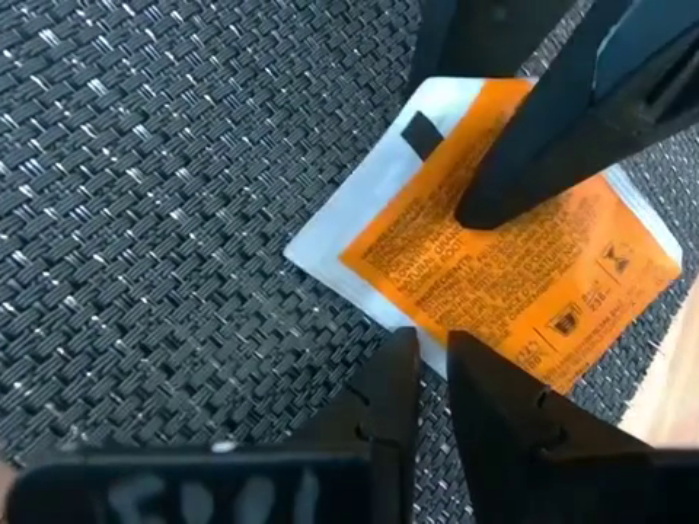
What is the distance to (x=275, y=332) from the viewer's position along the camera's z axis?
0.094 metres

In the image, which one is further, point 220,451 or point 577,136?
point 577,136

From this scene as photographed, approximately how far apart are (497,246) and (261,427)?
0.213 ft

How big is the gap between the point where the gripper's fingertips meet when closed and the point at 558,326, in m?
0.034

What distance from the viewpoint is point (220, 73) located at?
0.094 meters

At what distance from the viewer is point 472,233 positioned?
4.21 inches

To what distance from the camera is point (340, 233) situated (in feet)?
0.331

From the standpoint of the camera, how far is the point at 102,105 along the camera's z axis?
86 mm

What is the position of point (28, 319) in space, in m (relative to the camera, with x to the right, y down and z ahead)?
(-0.051, 0.009, 0.080)

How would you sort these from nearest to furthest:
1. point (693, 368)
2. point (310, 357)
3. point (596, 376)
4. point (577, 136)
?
point (577, 136) < point (310, 357) < point (596, 376) < point (693, 368)

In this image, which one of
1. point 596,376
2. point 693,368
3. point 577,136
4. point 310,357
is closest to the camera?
point 577,136

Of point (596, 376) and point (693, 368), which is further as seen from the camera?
point (693, 368)

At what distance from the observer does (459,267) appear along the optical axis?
0.348 ft

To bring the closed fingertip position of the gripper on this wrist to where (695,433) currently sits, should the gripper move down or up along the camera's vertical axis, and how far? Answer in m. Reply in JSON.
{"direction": "down", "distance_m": 0.037}

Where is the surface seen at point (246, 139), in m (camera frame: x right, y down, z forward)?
(-0.020, -0.024, 0.095)

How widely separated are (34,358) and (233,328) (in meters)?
0.031

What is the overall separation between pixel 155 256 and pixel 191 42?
0.041 metres

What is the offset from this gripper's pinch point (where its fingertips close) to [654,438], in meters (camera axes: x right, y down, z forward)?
(0.075, 0.035, 0.029)

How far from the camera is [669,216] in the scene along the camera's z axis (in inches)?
5.72

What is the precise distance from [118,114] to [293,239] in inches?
1.49

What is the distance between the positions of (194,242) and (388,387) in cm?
4.5

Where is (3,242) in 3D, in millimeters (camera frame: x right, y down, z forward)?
(-54, -3, 79)

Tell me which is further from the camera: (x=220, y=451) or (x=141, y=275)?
(x=141, y=275)

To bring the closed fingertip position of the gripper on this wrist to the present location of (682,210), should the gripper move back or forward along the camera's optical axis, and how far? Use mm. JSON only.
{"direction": "forward", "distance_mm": 40}

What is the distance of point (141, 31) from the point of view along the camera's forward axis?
8.9 centimetres

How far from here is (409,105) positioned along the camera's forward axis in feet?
0.341

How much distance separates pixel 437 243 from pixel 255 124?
46 mm
